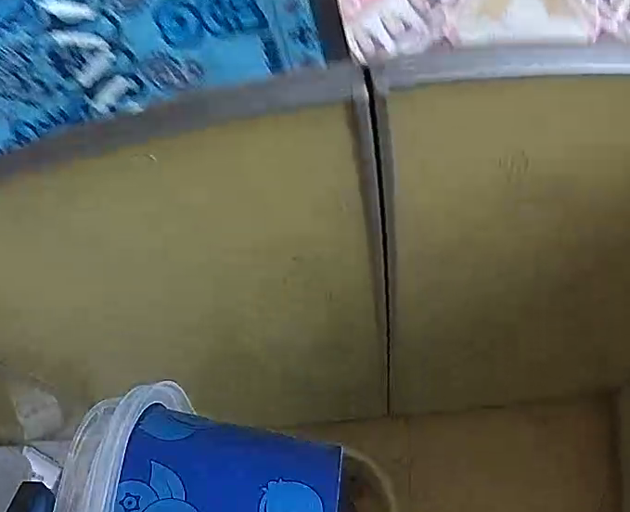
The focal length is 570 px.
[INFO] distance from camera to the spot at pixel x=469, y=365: 0.527 metres
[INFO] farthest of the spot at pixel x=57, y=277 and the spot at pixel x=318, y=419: the spot at pixel x=318, y=419
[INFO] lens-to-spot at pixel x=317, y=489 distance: 0.105 metres
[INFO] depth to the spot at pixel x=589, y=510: 0.680 metres
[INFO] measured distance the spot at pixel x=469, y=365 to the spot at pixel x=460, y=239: 0.258 metres
